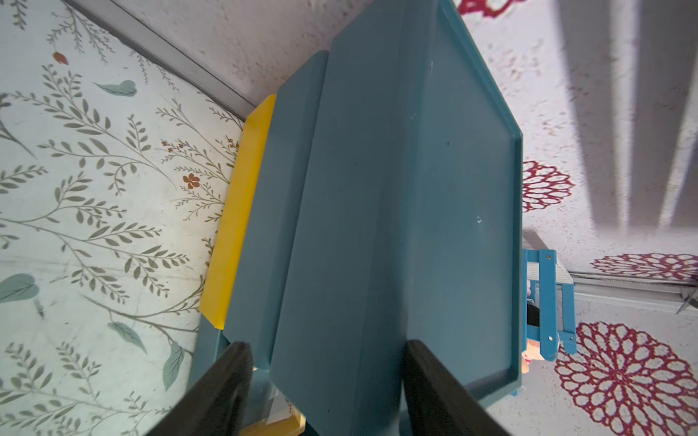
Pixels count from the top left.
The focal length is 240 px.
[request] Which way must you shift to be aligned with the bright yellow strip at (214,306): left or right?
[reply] left
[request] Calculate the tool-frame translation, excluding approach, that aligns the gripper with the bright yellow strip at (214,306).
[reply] left 9.9 cm, down 6.8 cm
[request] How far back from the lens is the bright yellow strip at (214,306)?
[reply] 20.5 cm
